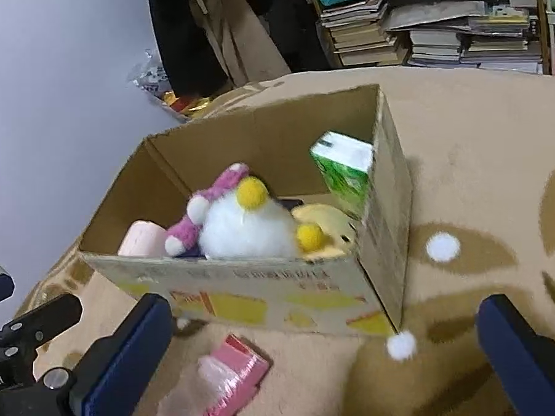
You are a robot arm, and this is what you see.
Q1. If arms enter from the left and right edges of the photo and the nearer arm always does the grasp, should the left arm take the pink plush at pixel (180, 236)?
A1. yes

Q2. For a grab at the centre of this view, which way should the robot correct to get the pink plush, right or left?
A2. left

